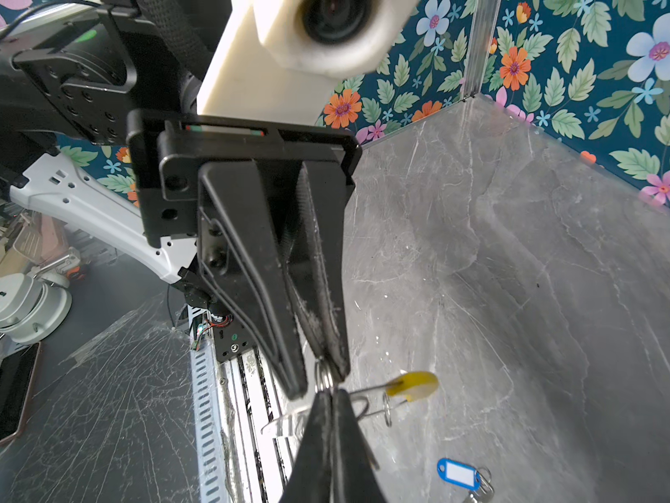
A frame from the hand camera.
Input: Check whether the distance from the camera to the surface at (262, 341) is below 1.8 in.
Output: No
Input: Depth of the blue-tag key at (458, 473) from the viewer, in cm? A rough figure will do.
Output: Roughly 35 cm from the viewpoint.
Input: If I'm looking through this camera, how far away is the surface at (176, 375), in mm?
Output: It's roughly 480 mm from the lens.
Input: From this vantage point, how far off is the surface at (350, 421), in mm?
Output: Looks like 78 mm.
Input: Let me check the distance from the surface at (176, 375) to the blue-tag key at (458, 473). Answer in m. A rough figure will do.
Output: Just about 0.44 m.
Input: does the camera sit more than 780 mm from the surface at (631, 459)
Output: No
